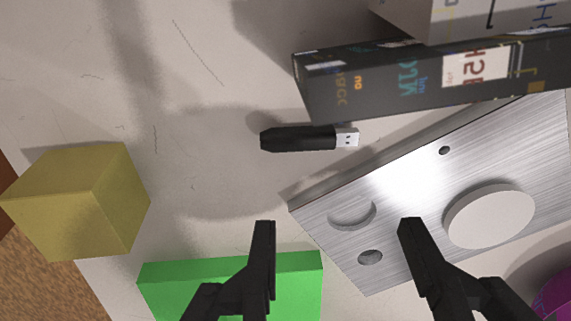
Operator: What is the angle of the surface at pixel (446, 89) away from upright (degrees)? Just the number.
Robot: 77
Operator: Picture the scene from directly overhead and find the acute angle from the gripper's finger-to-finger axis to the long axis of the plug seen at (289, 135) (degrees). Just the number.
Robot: 0
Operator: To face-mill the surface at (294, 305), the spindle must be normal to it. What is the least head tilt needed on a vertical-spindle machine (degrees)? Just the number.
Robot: 0
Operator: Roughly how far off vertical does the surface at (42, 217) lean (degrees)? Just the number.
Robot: 90
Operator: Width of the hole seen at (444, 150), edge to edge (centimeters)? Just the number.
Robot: 0.6
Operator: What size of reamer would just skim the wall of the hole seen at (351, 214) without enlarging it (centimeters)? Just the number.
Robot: 3.0
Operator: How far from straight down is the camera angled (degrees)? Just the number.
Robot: 36
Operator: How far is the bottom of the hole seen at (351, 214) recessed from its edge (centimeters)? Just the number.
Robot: 0.4
